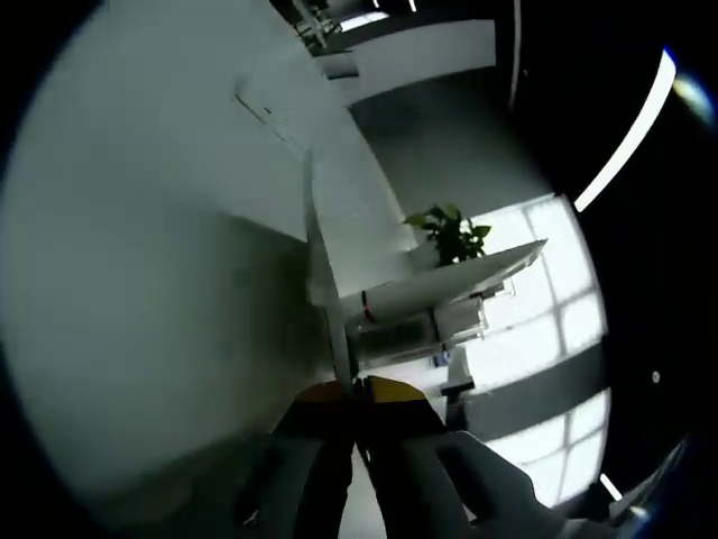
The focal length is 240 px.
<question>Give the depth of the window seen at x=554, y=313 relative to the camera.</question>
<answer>73.0 in</answer>
